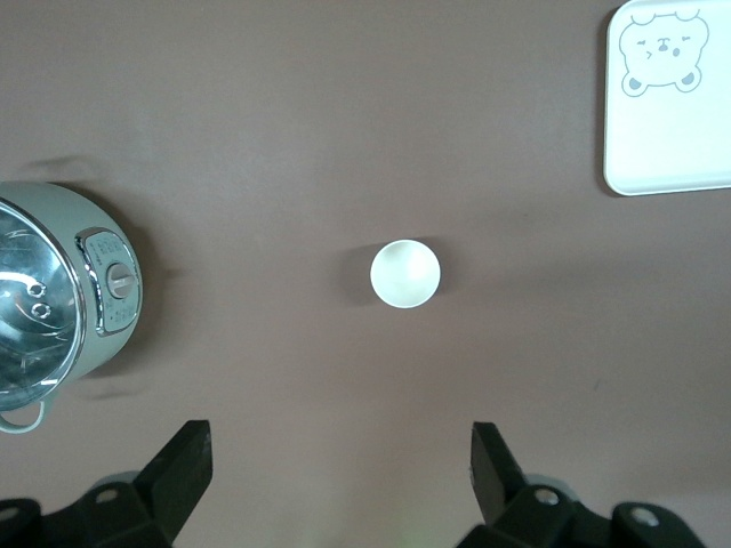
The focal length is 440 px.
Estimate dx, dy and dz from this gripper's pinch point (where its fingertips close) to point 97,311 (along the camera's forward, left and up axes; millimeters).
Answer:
(309, 282, 28)

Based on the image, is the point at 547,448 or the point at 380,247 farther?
the point at 547,448

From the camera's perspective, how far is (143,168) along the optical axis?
55.3cm

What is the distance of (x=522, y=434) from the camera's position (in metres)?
0.621

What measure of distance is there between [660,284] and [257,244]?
20.83 inches

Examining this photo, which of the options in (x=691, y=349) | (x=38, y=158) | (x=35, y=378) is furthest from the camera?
(x=691, y=349)

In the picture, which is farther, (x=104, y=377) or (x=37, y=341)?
(x=104, y=377)

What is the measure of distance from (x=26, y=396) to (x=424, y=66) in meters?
0.582

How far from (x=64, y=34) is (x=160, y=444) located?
0.542 metres

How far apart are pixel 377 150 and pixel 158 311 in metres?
0.358

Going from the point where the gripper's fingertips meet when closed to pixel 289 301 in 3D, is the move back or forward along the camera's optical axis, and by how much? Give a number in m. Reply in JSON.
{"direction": "forward", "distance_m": 0.421}

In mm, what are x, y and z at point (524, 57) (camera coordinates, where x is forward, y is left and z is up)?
(523, -185, 263)

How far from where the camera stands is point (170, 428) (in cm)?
62.4

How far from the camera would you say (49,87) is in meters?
0.534

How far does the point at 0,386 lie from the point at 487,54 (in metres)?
0.673

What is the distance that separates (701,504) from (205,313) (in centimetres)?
76.0

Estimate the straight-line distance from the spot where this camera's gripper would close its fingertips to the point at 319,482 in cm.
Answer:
53.3

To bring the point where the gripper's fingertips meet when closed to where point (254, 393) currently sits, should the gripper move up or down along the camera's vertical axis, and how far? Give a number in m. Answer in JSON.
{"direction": "down", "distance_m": 0.096}

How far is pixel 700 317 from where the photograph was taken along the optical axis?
58.5 cm

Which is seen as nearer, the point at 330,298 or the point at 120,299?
the point at 120,299

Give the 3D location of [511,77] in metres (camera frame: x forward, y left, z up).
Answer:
(0.527, -0.170, 0.242)

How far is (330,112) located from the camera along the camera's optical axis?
1.763 ft

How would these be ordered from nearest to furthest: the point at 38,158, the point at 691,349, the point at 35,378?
the point at 35,378, the point at 38,158, the point at 691,349

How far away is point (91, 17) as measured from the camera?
0.518 meters

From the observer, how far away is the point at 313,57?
1.722ft

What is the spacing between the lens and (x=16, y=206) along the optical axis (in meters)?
0.438

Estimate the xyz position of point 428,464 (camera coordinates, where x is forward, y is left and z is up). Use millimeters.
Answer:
(631, -85, -265)
